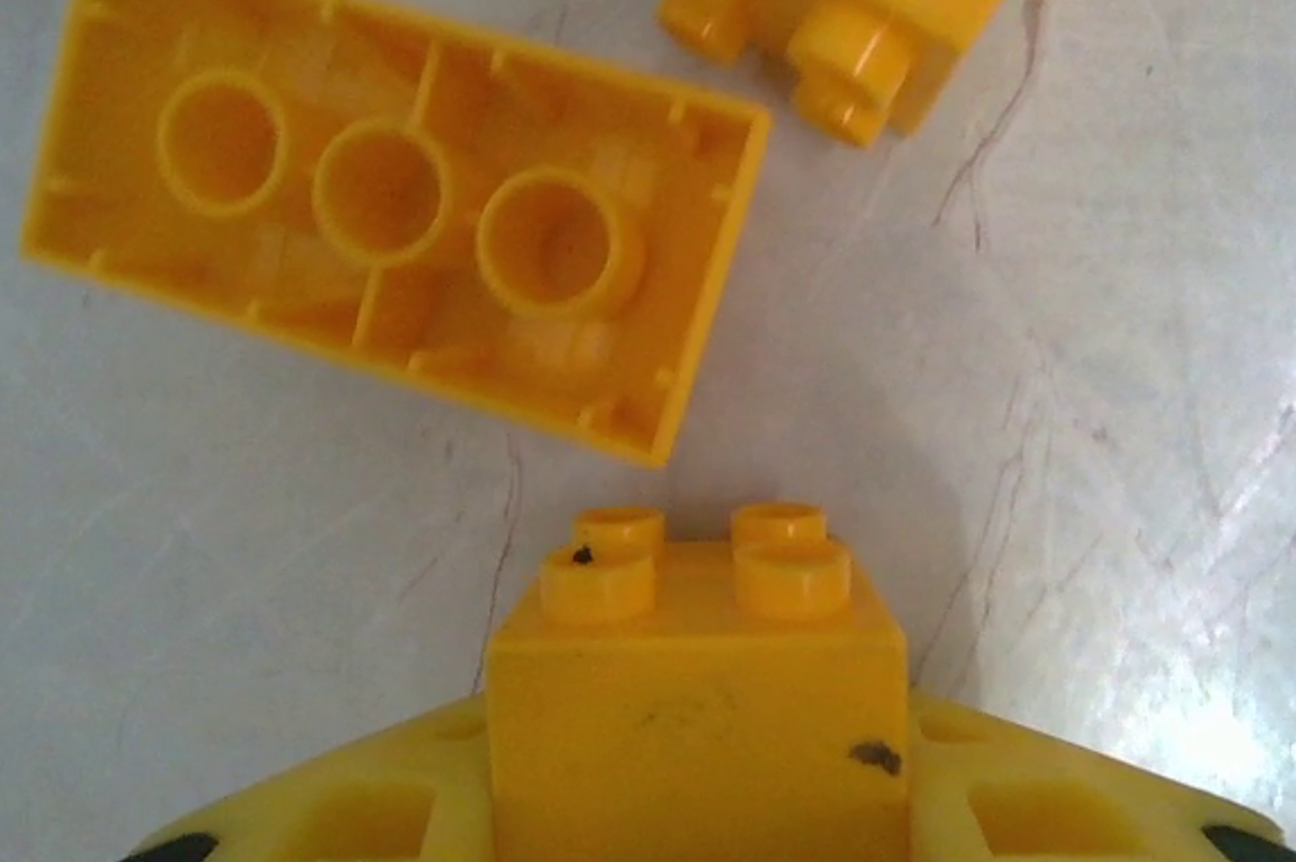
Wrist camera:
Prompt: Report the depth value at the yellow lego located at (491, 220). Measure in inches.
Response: Approximately 3.0 in.

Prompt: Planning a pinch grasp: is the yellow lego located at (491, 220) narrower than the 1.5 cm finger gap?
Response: nope

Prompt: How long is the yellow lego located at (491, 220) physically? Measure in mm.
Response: Somewhere around 63 mm.

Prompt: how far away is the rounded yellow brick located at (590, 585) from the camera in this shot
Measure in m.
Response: It's roughly 0.069 m from the lens.

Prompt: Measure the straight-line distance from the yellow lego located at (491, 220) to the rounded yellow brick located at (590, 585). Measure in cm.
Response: About 3.2 cm.

